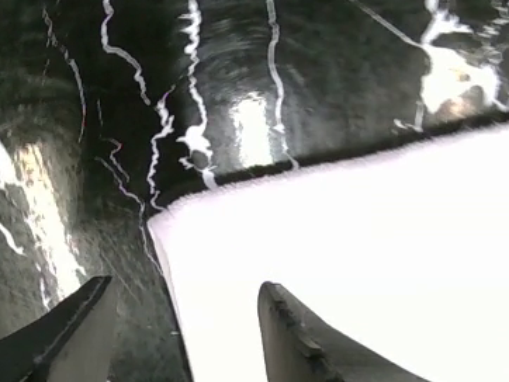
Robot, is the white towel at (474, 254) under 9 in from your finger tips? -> yes
